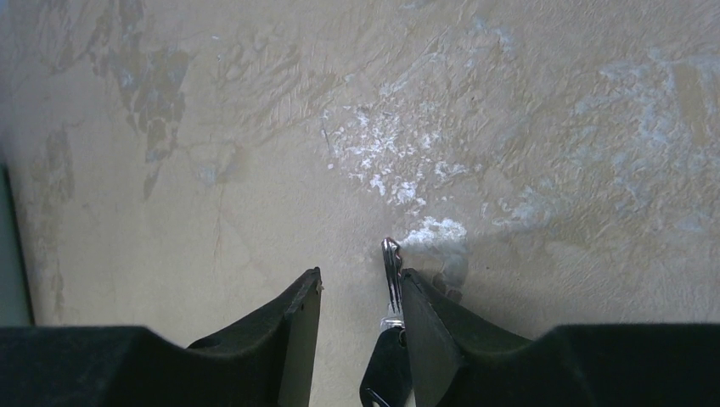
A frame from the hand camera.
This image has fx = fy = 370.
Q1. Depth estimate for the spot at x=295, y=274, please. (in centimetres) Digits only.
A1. 19.3

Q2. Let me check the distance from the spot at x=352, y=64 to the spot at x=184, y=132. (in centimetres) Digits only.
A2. 14.2

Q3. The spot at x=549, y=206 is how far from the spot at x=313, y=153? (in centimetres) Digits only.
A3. 10.8

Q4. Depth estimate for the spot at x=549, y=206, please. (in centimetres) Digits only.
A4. 12.2

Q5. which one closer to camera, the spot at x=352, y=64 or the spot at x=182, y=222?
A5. spot at x=352, y=64

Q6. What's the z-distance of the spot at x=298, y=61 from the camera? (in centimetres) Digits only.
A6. 18.3

